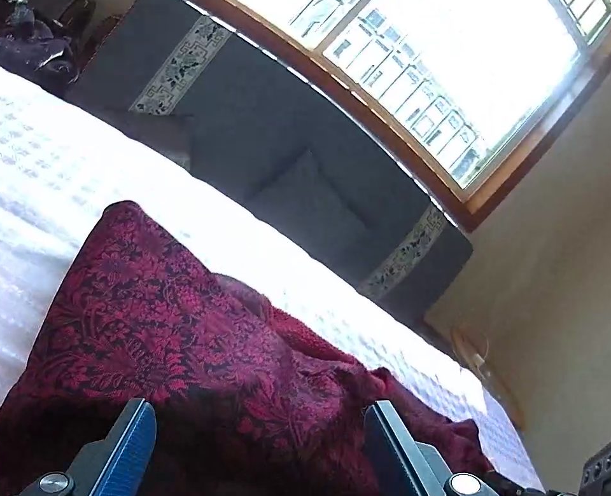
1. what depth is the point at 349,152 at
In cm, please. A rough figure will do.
Roughly 128 cm.
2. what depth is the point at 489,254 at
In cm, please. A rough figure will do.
Roughly 177 cm.
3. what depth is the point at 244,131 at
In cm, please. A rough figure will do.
Roughly 118 cm.
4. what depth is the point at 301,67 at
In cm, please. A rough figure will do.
Roughly 130 cm.
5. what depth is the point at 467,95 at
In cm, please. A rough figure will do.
Roughly 164 cm.
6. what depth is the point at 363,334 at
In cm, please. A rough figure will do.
Roughly 50 cm.
